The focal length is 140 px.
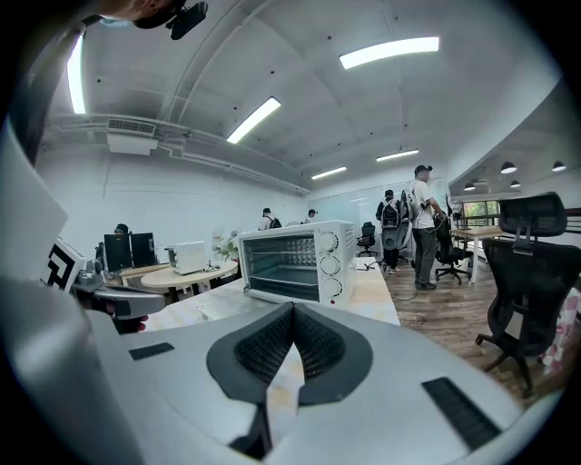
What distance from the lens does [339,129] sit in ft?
11.228

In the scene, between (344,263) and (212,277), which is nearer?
(344,263)

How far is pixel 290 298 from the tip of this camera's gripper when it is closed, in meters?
0.377

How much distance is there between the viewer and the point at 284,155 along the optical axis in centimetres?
464.0

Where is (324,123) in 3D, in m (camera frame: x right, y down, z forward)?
(0.875, -3.187, 3.191)

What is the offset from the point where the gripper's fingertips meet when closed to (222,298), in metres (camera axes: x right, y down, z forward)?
(-0.324, 0.240, 0.464)

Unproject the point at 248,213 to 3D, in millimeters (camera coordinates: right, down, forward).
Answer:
(-1377, -667, 4037)

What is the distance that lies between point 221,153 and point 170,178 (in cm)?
141.2

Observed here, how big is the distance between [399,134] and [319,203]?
4.068 m

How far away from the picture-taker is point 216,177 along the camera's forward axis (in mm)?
3300

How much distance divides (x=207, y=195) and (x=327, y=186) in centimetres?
459.0

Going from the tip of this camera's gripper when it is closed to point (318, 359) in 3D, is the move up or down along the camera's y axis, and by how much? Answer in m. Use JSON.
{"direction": "down", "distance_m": 0.027}

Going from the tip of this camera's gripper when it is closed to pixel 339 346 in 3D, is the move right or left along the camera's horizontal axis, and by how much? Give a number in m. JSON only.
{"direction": "right", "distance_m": 0.031}

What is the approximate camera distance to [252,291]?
545mm

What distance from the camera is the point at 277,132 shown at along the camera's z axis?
11.328 feet

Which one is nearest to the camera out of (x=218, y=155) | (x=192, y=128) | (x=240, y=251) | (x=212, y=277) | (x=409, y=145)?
(x=240, y=251)

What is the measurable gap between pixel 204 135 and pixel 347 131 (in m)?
3.957

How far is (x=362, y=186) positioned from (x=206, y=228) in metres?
5.385

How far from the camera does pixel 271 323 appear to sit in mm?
80

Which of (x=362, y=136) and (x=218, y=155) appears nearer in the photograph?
(x=218, y=155)

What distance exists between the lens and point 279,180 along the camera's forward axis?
4524 mm

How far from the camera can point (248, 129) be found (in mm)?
2087

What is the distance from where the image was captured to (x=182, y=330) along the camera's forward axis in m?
0.056

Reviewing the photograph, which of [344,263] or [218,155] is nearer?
[344,263]

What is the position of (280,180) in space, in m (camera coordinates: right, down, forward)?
(-0.439, -1.942, 4.592)

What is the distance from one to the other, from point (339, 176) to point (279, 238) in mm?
5763

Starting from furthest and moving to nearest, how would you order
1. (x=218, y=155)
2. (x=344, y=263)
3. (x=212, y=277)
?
(x=218, y=155)
(x=212, y=277)
(x=344, y=263)
